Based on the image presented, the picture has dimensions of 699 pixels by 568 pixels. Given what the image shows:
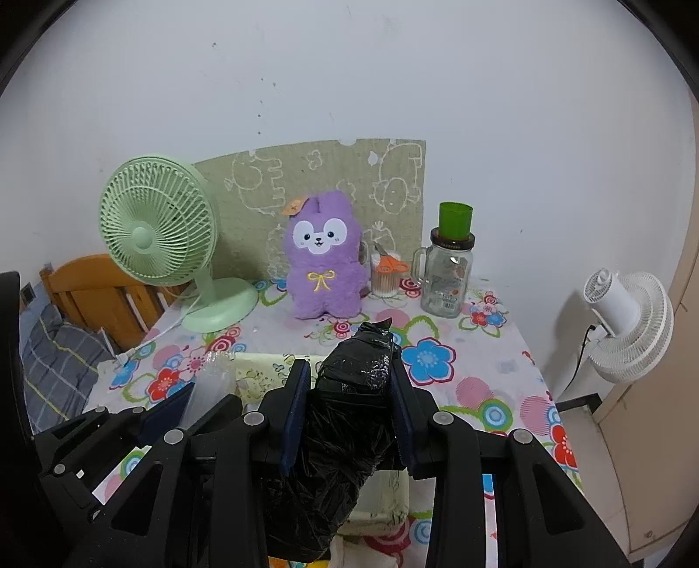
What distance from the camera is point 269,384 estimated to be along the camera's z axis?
275 millimetres

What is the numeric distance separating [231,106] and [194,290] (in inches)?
15.65

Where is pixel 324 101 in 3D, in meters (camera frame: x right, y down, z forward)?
(-0.040, -0.349, 0.380)

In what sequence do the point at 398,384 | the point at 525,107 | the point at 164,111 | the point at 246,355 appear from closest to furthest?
the point at 398,384
the point at 246,355
the point at 525,107
the point at 164,111

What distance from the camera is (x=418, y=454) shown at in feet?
0.21

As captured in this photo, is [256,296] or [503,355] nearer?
[503,355]

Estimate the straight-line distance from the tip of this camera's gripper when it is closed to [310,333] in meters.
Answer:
0.31

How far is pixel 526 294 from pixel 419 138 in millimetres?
447

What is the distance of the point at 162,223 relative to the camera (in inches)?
11.38

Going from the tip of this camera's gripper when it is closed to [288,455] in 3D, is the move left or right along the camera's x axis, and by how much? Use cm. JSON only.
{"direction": "left", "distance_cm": 1.8}

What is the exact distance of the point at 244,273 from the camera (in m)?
0.59

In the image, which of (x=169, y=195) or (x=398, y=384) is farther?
(x=169, y=195)

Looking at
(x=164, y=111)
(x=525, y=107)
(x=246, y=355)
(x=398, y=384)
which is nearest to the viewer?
(x=398, y=384)

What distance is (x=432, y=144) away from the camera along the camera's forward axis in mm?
412

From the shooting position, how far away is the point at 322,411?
0.329ft

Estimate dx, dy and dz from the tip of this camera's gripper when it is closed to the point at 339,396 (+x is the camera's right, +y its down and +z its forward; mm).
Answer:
(-4, 2, -27)

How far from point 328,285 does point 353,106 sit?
1.055ft

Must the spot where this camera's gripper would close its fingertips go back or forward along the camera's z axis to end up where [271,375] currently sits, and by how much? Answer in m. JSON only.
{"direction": "forward", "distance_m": 0.139}

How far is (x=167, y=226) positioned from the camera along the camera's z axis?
11.62 inches

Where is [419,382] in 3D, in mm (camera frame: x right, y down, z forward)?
(96, 111, 339)

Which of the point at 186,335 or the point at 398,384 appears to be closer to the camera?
the point at 398,384

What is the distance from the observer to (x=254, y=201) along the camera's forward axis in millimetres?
495

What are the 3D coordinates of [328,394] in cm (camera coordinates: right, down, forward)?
(-0.8, 3.8, 10.3)

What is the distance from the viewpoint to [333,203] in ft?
1.50

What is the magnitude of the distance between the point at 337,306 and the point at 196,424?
1.146 ft

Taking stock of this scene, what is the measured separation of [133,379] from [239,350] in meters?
0.21

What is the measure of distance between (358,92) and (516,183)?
0.35 m
